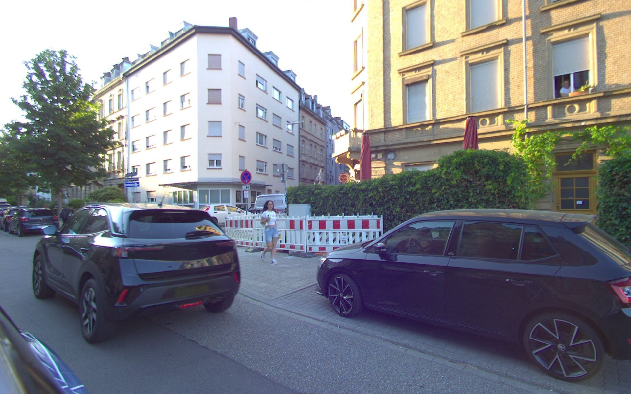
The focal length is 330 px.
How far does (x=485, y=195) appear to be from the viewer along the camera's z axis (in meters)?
7.36

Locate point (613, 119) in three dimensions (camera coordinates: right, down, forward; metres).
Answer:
(10.19, -2.51, 11.02)

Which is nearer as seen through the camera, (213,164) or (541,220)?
(541,220)

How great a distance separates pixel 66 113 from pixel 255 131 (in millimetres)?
16168

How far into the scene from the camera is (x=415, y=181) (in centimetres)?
842

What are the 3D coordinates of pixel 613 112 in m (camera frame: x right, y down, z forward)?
(10.30, -2.77, 11.14)

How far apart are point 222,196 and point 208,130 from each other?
18.7 feet

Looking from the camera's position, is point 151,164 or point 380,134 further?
point 151,164

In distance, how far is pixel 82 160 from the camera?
62.6ft

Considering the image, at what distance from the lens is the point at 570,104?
11983 mm

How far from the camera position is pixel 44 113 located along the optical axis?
17946 millimetres

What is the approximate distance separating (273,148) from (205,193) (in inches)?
417

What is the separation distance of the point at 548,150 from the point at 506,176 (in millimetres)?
6808

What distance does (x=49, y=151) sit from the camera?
1812 centimetres

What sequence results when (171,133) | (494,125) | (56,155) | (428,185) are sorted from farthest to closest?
1. (171,133)
2. (56,155)
3. (494,125)
4. (428,185)

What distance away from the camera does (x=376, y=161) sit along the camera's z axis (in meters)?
16.9

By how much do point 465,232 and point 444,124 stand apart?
12529 mm

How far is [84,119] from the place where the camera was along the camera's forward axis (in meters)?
19.9

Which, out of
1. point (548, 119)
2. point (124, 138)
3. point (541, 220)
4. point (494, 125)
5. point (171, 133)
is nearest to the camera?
point (541, 220)

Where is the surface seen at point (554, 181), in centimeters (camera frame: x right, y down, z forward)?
(899, -51, 1206)

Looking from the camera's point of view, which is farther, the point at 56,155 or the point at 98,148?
the point at 98,148

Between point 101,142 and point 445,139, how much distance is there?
20380 mm

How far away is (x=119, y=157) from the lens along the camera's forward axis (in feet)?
132
